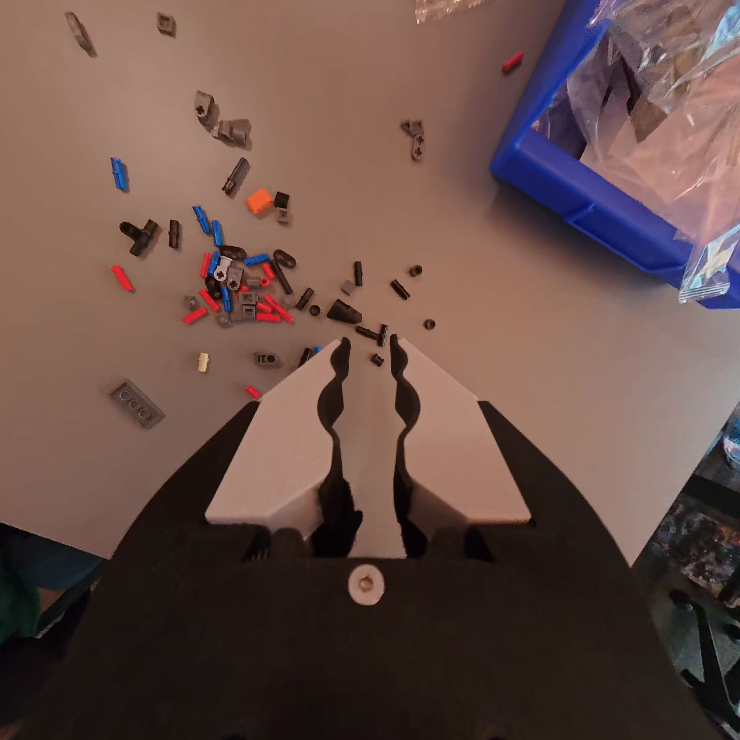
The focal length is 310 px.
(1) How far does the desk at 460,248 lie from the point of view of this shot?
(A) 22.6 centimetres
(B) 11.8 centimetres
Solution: (A)
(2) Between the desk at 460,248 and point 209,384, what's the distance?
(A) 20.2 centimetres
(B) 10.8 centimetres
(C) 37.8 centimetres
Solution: (A)
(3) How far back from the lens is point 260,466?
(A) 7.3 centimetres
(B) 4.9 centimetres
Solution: (A)
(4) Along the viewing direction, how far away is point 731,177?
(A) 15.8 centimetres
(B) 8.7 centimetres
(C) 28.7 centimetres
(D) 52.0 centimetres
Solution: (A)
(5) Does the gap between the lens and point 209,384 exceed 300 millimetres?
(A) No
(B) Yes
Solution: (A)
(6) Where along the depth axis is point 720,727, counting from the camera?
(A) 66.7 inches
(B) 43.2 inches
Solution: (B)
